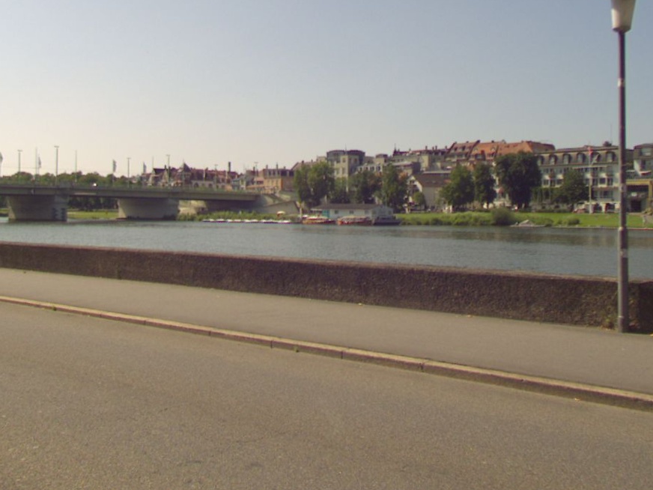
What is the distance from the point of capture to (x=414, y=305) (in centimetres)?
1078

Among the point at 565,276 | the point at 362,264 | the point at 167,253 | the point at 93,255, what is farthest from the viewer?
the point at 93,255

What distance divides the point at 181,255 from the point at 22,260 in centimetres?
521

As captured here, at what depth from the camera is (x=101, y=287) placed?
1404cm

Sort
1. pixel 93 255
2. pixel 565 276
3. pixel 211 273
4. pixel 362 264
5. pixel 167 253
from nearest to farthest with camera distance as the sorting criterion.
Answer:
1. pixel 565 276
2. pixel 362 264
3. pixel 211 273
4. pixel 167 253
5. pixel 93 255

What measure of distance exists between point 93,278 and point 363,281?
6.66m

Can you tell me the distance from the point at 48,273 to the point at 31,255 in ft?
2.60

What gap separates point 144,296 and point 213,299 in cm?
138

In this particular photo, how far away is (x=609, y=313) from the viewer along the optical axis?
9210 millimetres

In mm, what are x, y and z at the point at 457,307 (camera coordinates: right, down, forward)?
(1736, 796, 10318)

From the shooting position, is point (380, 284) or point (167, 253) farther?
point (167, 253)

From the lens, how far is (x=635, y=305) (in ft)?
29.5

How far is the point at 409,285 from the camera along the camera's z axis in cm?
1076

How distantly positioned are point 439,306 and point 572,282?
71.8 inches

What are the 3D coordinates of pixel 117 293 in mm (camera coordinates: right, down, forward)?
(-3666, 824, 12917)

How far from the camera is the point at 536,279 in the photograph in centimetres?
969

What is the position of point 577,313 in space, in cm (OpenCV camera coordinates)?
(301, 78, 942)

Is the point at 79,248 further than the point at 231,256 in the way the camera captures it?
Yes

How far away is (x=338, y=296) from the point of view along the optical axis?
11.5 metres

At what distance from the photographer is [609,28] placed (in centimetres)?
870

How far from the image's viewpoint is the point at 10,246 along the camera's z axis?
17197mm

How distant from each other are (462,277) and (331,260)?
250 centimetres

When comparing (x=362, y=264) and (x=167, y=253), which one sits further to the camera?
(x=167, y=253)
